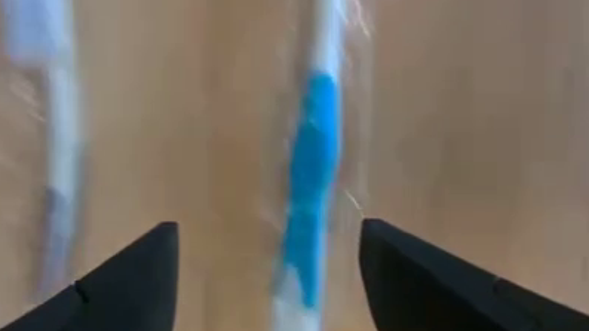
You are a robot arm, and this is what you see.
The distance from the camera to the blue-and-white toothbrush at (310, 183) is 13.2cm.
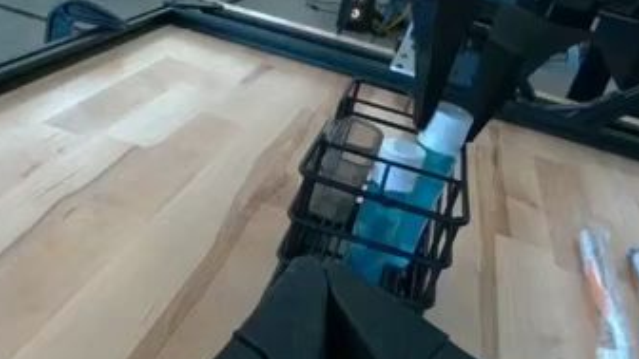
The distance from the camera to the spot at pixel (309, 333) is 7.6cm.
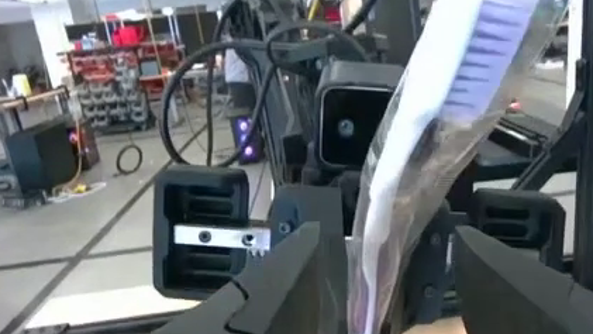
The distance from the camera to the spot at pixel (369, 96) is 22.2cm.
